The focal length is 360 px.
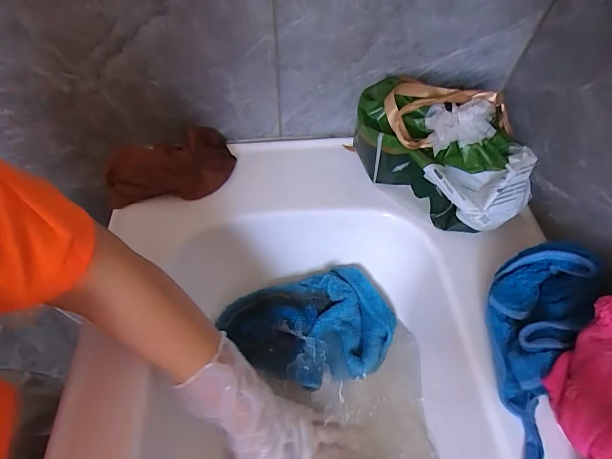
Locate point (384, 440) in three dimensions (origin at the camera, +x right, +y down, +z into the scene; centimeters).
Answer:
(8.4, 22.9, 41.0)

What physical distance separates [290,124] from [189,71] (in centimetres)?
14.0

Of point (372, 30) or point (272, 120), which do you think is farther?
point (272, 120)

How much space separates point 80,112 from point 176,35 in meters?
0.17

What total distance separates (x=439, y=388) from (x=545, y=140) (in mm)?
291

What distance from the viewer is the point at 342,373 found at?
0.43 meters

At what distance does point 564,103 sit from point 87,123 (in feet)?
1.74

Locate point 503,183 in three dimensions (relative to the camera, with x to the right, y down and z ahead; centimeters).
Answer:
(18.0, -4.3, 33.8)

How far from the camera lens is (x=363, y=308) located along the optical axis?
0.45 m

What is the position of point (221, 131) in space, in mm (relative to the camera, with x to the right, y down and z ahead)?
(-112, -130, 460)

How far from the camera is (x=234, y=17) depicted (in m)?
0.34

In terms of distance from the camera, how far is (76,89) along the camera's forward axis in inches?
15.13

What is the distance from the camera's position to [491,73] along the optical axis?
420 mm

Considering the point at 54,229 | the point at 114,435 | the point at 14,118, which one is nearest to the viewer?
the point at 54,229

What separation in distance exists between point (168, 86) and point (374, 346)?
388mm

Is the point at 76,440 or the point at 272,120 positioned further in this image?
the point at 272,120

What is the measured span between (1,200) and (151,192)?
0.750 ft

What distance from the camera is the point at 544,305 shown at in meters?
0.33

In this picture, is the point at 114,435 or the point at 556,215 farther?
the point at 556,215

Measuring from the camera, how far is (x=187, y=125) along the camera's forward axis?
0.45 metres

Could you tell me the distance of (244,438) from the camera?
1.080 feet

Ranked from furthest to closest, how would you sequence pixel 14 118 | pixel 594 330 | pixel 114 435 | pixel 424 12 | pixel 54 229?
pixel 14 118 → pixel 424 12 → pixel 114 435 → pixel 594 330 → pixel 54 229

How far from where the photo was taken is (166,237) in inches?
16.04
